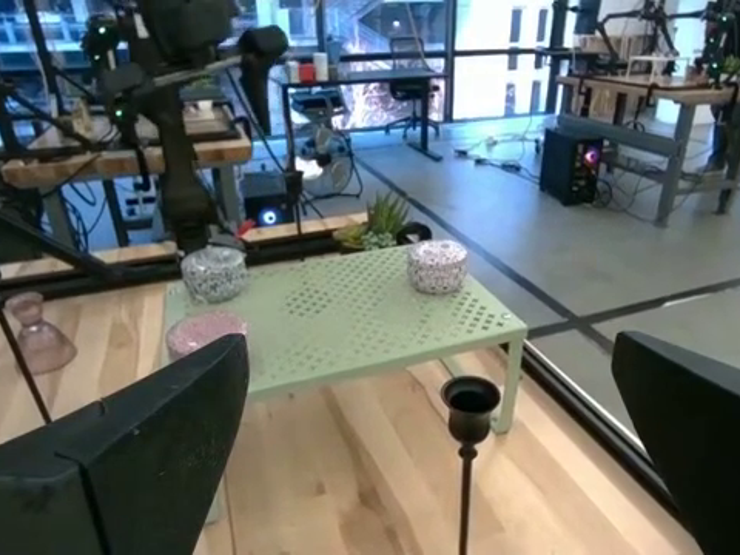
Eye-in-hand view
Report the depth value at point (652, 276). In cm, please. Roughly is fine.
It's roughly 256 cm from the lens.
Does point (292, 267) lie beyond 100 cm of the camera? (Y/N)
N
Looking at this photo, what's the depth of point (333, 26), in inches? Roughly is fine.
I'd say 154 in.
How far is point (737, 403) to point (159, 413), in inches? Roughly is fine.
About 3 in.
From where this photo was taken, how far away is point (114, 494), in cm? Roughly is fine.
It's about 6 cm away.
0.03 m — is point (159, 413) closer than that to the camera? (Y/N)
N
